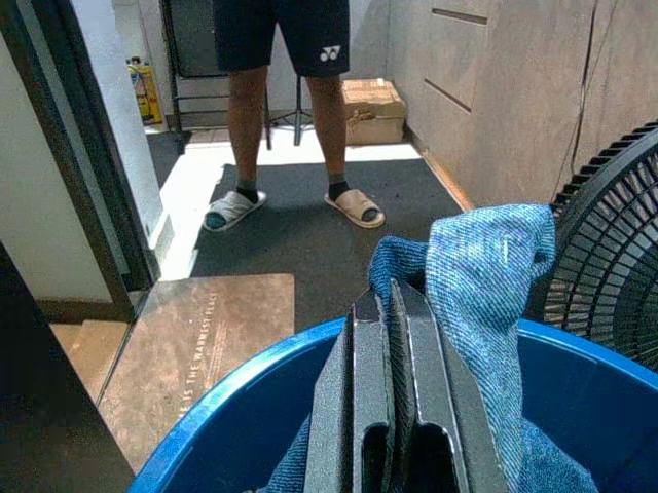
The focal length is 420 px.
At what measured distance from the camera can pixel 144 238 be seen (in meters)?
1.033

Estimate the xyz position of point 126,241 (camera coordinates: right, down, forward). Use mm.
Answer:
(-483, -11, 988)

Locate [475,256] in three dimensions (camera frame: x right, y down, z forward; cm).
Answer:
(3.7, 0.3, 10.7)

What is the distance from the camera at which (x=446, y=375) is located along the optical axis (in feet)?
0.253

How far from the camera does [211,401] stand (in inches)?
7.68

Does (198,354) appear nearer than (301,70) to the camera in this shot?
Yes

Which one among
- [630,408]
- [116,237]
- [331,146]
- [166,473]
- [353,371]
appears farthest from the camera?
[331,146]

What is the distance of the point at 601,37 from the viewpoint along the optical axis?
0.744 m

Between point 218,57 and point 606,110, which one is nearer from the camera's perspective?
point 606,110

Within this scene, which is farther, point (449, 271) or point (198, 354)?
point (198, 354)

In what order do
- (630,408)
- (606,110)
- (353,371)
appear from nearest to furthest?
(353,371), (630,408), (606,110)

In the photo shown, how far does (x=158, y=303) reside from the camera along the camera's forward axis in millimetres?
1018

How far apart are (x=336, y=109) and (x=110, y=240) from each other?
712mm

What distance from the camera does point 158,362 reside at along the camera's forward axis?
2.900 ft

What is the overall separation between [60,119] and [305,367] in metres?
0.762

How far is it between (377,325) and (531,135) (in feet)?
3.458

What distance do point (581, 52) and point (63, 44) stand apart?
97.1 cm

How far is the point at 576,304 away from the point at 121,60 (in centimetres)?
106.8

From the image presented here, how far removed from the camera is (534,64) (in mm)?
956

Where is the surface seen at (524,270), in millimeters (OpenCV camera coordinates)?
(50, 6, 108)

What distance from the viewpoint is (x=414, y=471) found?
70 mm

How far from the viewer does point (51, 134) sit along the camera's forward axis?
75.7 centimetres

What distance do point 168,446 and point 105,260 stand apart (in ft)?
2.762
